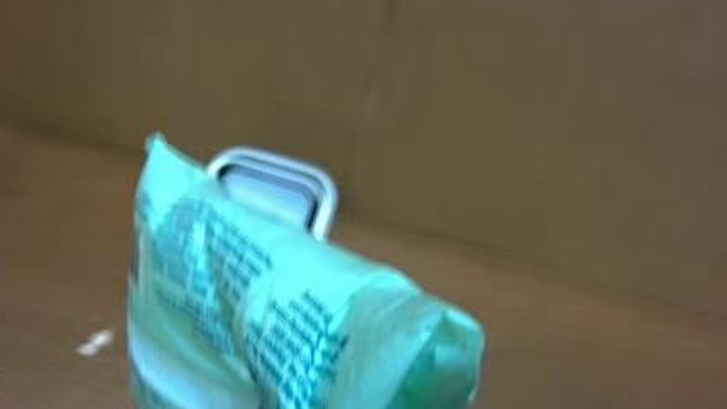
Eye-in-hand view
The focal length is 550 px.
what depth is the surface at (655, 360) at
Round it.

approx. 17in

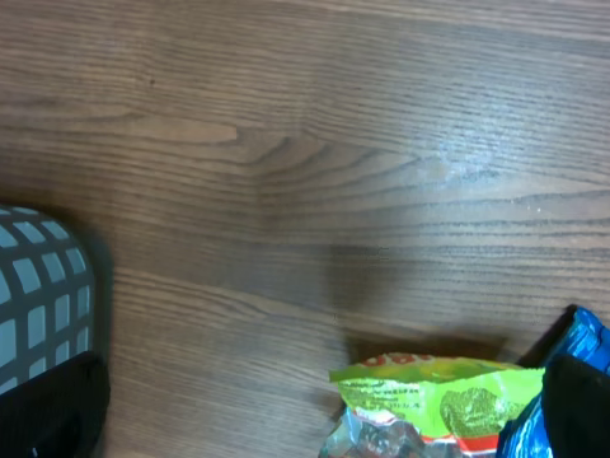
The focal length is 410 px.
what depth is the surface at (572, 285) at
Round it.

approx. 11in

